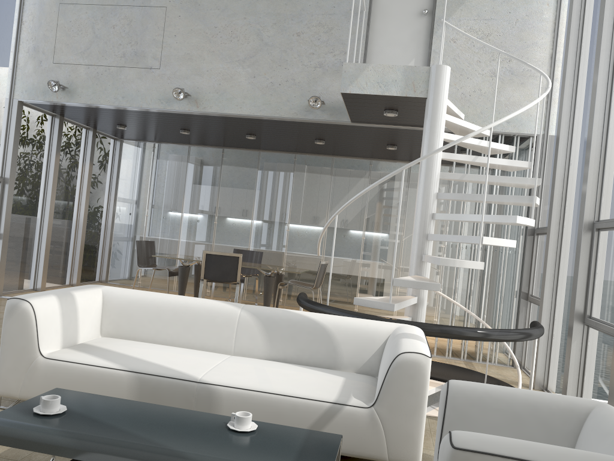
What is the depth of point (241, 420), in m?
2.321
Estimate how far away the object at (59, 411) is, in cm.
230.0
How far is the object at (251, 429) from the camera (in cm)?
234.2
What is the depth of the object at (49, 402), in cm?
230.7
